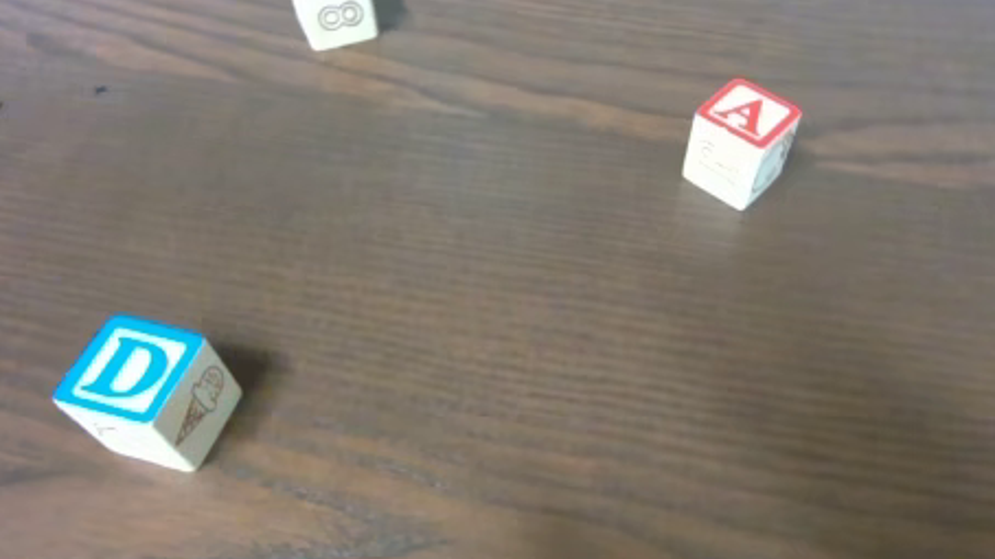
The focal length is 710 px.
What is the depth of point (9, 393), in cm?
22.0
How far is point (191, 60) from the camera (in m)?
0.307
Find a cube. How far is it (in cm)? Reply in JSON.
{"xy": [145, 391], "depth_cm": 18.9}
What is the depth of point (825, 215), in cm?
27.7
